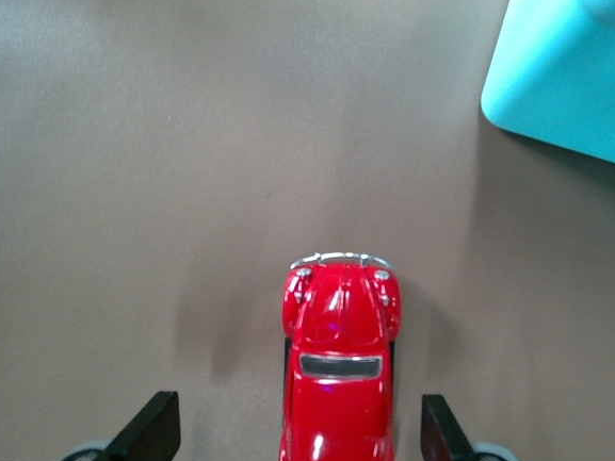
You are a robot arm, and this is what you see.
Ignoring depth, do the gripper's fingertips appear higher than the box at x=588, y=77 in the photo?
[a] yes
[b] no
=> [b] no
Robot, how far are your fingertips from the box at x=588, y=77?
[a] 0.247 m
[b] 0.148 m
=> [b] 0.148 m
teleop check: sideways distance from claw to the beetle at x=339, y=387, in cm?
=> right: 1.4 cm
